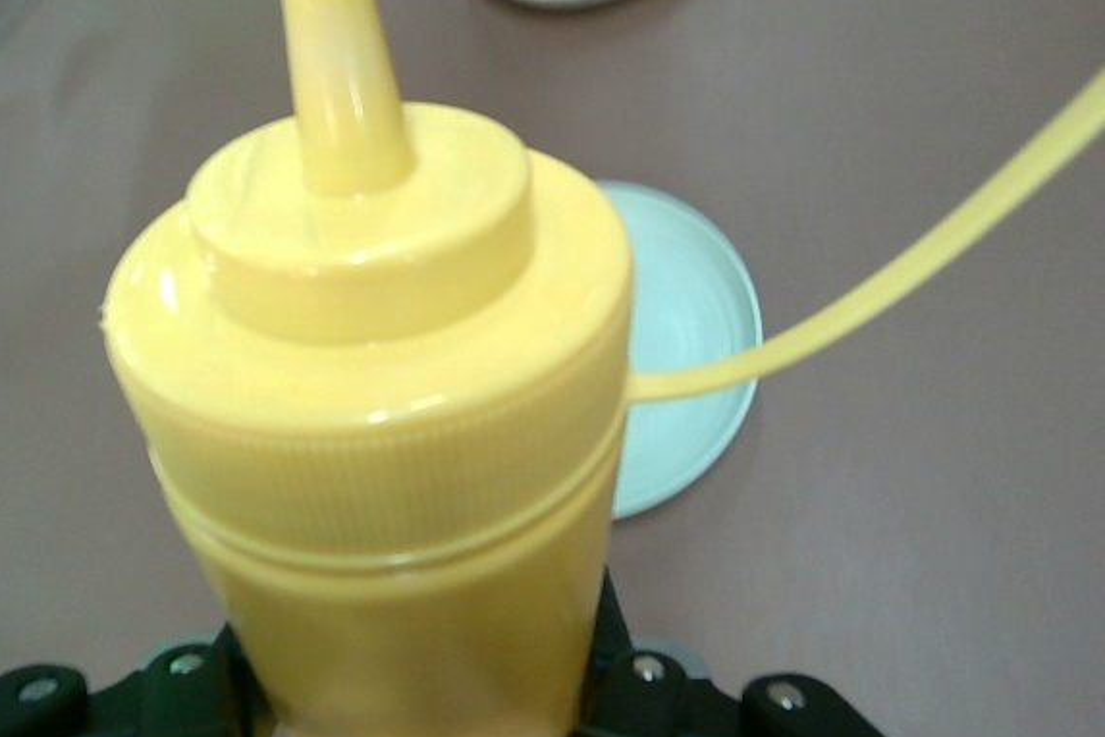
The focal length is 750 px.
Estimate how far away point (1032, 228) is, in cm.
39.0
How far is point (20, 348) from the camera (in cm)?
57.5
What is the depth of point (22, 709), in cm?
10.2
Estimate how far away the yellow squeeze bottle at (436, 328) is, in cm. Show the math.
Physical size ≈ 5.4 cm
Endpoints: (104, 314), (626, 337)
Size in the image = √((626 − 104)² + (337 − 314)²) = 523 px
Depth = focal length × physical size / size in the image = 750 × 5.4 / 523 = 7.7 cm
